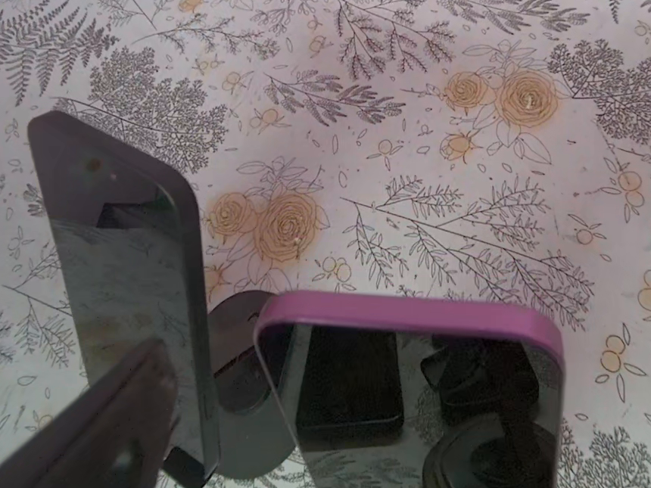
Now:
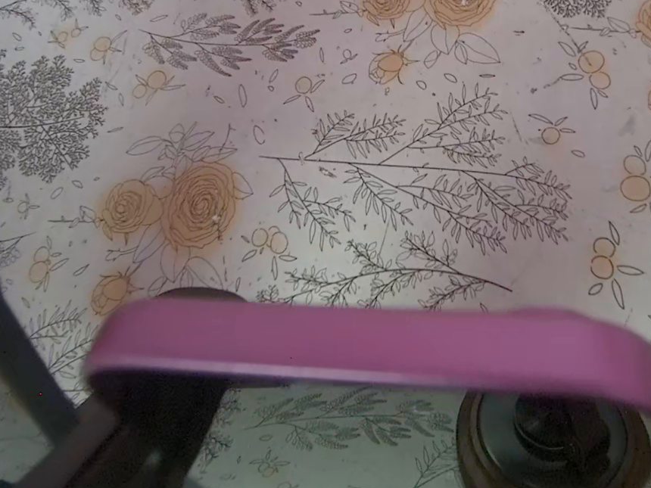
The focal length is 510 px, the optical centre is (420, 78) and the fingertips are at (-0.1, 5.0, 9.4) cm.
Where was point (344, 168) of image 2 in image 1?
[407, 223]
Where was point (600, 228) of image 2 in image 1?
[614, 327]
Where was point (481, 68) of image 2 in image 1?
[534, 165]
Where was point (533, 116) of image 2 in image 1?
[571, 216]
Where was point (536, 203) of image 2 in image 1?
[562, 292]
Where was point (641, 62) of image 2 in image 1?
out of view
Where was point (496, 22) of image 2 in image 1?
[553, 129]
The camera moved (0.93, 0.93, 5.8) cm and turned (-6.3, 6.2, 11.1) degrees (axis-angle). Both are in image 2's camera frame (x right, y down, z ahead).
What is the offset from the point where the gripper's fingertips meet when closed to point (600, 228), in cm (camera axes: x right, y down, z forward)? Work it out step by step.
Match in image 1: (614, 327)
Lens distortion: small, but non-square pixels can throw off triangulation
Estimated depth ≈ 22.8 cm
Right of the camera ≈ 8.1 cm
Down from the camera ≈ 6.3 cm
Offset = (right, down, depth) - fingertips = (8.1, 6.3, 22.8) - (-0.1, 5.0, 9.4) = (8.2, 1.3, 13.4) cm
Between the fingers? no
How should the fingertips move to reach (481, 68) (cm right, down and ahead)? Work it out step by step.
Match in image 1: (534, 165)
Lens distortion: small, but non-square pixels can throw off triangulation
Estimated depth ≈ 26.5 cm
Right of the camera = (x - centre x) * depth / focal length = (481 - 420) * 26.5 / 510 = 3.2 cm
Down from the camera = (y - centre y) * depth / focal length = (68 - 78) * 26.5 / 510 = -0.5 cm
Offset = (right, down, depth) - fingertips = (3.2, -0.5, 26.5) - (-0.1, 5.0, 9.4) = (3.3, -5.5, 17.1) cm
Between the fingers? no
